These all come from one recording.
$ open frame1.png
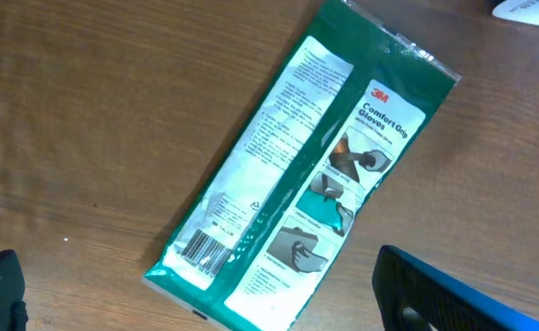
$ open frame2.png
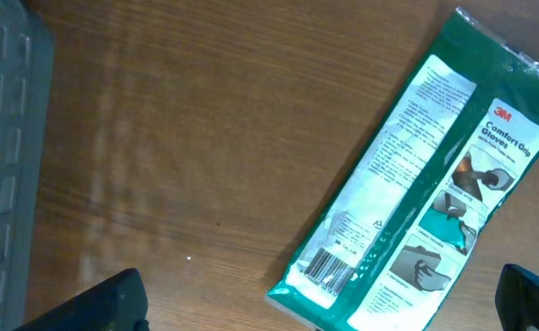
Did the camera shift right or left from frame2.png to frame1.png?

Right.

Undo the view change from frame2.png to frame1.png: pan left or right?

Left.

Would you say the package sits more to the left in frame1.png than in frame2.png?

Yes.

